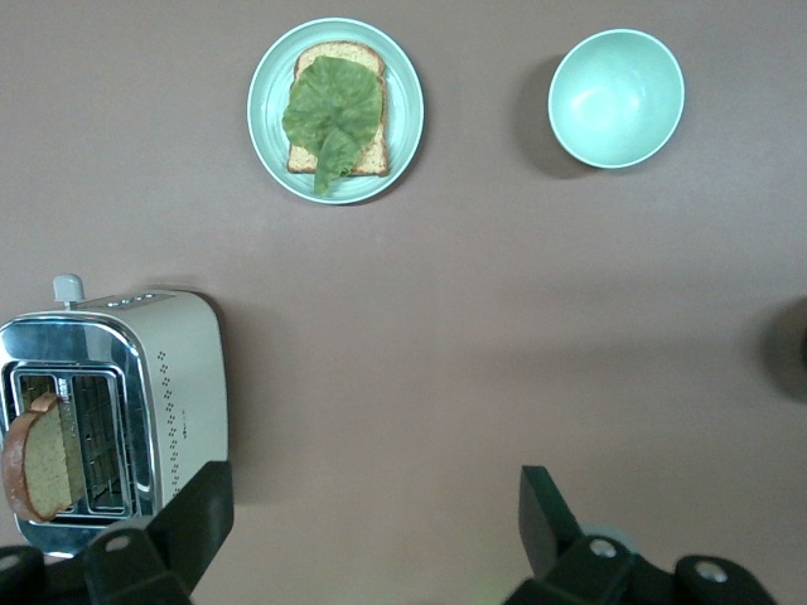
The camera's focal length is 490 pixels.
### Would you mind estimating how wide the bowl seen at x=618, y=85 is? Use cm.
13 cm.

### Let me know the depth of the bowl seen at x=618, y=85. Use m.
0.53 m.

